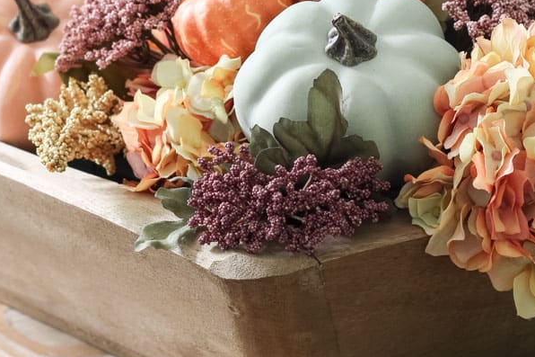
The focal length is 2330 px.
(1) Estimate the true distance between the faux pumpkin at pixel (x=363, y=66) and the orange pumpkin at pixel (x=13, y=44).
Solution: My estimate is 0.225 metres.
(2) What's the camera depth reading for the orange pumpkin at pixel (x=13, y=44)?
Solution: 1.160 metres from the camera.
(3) At what distance from the camera does the peach hydrangea bloom at pixel (x=529, y=162) appear?
Solution: About 0.976 metres.
(4) Say how far point (x=294, y=75) is from the peach hydrangea bloom at pixel (x=529, y=162).
Solution: It's about 0.110 metres.
(5) Estimate depth: the faux pumpkin at pixel (x=363, y=66).
Solution: The camera is 1.019 metres from the faux pumpkin at pixel (x=363, y=66).
(6) i need the depth for point (x=185, y=340)
Solution: Approximately 1.050 metres.
